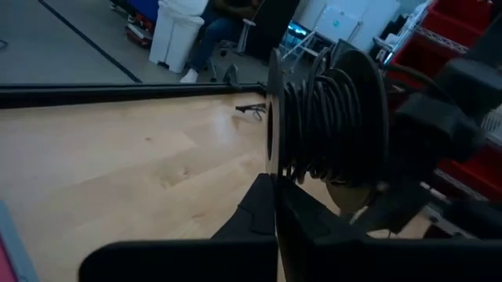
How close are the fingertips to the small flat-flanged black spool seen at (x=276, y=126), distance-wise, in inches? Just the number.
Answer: 1.0
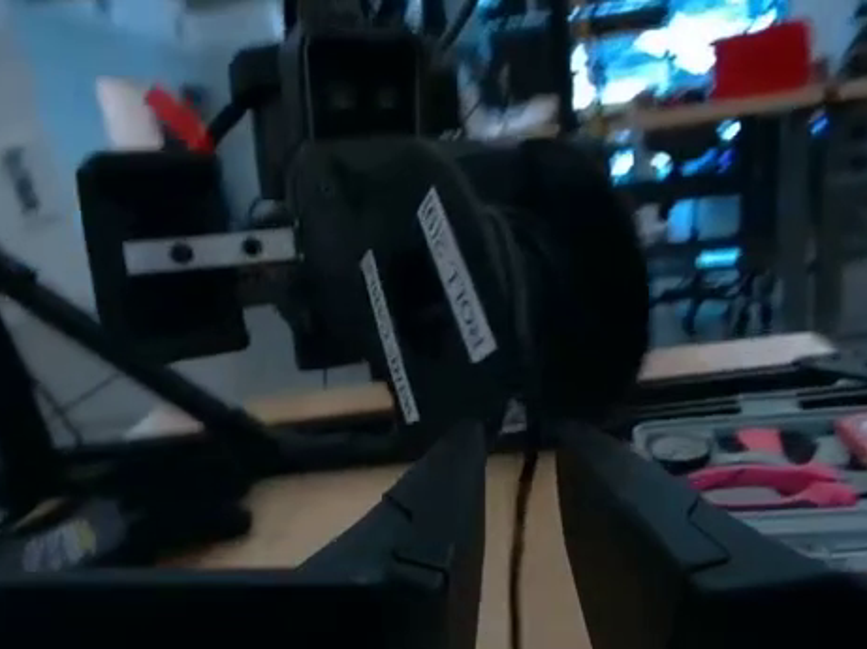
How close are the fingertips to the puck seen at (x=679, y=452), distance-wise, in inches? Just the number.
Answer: 13.9
